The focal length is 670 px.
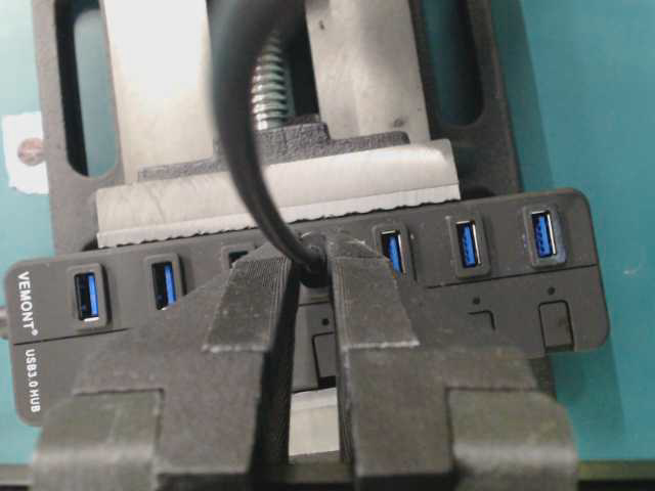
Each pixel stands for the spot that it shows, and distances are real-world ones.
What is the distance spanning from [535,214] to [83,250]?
0.147 meters

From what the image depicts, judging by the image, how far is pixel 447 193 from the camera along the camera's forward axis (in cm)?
18.4

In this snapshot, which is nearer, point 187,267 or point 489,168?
point 187,267

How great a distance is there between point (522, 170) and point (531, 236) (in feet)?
0.212

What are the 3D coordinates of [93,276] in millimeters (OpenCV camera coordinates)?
(-63, 6, 183)

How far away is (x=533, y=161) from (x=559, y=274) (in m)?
0.070

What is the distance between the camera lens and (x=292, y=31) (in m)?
0.232

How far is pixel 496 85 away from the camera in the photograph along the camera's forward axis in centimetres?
23.0

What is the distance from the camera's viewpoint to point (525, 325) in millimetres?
180

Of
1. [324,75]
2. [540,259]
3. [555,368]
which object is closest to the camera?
[540,259]

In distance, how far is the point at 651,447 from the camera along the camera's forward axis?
9.11 inches

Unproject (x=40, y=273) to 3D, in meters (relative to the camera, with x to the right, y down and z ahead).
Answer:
(-0.077, 0.006, 0.180)

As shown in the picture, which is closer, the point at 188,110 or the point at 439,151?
the point at 439,151

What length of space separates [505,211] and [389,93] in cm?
5.6

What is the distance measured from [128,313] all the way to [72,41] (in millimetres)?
120

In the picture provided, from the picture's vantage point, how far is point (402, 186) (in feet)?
0.602

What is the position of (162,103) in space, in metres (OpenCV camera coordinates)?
(-0.051, -0.048, 0.211)

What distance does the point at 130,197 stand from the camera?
7.22 inches

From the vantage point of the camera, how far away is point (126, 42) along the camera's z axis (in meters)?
0.213

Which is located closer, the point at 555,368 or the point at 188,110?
the point at 188,110

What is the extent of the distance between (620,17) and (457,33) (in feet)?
0.194

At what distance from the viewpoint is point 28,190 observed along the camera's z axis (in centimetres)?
23.9

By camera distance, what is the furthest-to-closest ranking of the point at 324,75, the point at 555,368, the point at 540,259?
the point at 555,368 → the point at 324,75 → the point at 540,259
